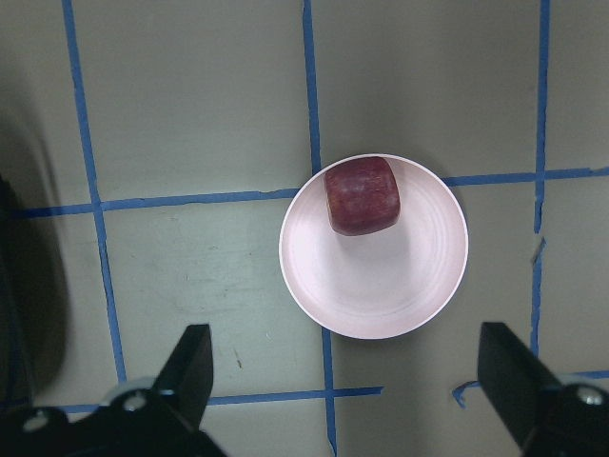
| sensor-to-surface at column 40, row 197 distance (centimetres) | 47.5 |
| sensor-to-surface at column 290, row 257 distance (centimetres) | 47.5 |
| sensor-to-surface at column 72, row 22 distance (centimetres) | 44.4 |
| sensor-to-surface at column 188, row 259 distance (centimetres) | 48.9 |
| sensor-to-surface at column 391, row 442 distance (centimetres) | 53.3 |
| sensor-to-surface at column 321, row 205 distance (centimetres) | 47.0 |
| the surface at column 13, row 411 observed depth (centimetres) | 49.9 |
